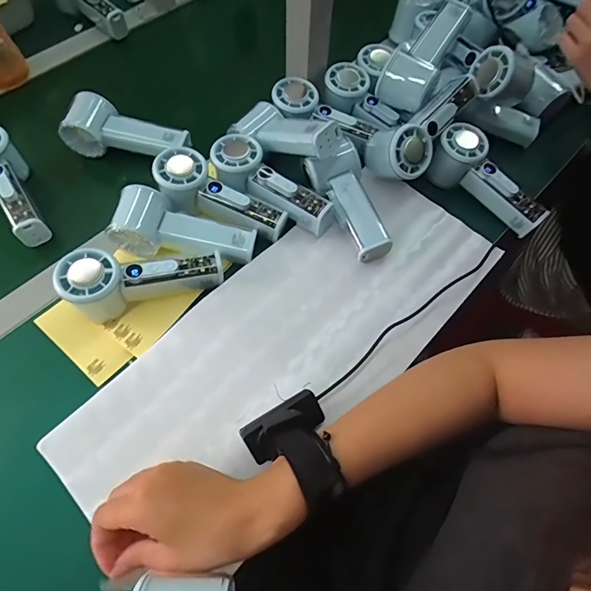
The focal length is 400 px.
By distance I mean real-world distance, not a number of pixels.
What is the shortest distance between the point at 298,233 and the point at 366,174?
11.3 cm

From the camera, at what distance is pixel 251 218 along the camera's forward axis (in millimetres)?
443

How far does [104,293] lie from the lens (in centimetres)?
37.5

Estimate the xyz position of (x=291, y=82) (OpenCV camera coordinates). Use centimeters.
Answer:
(-0.4, -26.8, 50.2)

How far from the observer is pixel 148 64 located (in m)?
0.672

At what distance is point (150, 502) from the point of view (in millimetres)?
265

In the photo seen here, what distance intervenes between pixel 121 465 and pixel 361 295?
0.280m

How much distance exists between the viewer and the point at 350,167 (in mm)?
464

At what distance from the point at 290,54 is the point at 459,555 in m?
0.535

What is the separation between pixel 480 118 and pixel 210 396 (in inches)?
19.50

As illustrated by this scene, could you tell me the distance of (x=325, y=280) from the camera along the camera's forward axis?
1.437 feet

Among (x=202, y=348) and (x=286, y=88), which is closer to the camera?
(x=202, y=348)

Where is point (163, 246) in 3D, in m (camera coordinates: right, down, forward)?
(-0.144, -0.054, 0.434)

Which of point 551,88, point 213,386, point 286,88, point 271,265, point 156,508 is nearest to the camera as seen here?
point 156,508

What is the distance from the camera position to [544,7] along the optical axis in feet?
1.877

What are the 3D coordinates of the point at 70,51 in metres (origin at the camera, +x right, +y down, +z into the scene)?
(-0.338, -0.366, 0.600)

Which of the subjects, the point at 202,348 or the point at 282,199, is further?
the point at 282,199

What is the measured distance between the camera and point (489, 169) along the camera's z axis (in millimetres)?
471

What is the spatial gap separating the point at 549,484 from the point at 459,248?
0.292 metres

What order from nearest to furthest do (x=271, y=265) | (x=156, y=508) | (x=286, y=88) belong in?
1. (x=156, y=508)
2. (x=271, y=265)
3. (x=286, y=88)

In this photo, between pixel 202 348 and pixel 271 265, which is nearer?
pixel 202 348

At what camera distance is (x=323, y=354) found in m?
0.396

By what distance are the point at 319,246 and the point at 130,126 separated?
0.934ft
